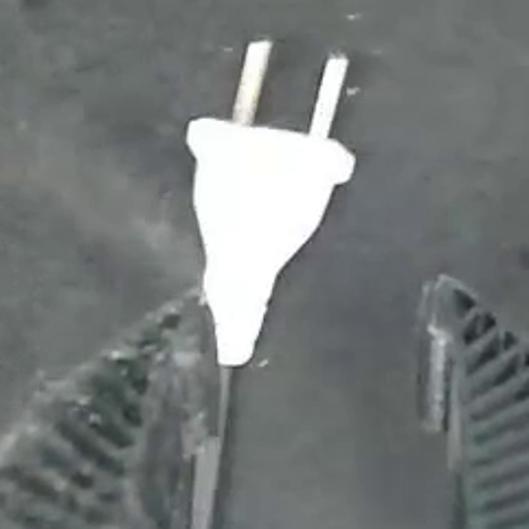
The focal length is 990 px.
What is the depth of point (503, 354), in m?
0.113
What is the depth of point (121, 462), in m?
0.098
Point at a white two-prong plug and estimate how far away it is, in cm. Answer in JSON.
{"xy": [264, 181], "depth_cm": 16.2}
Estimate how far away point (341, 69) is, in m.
0.163
